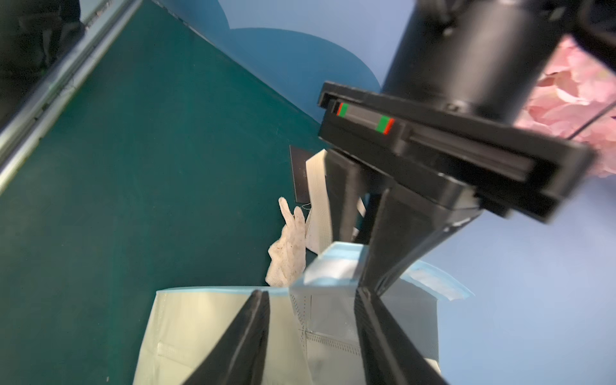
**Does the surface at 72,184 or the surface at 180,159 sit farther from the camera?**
The surface at 180,159

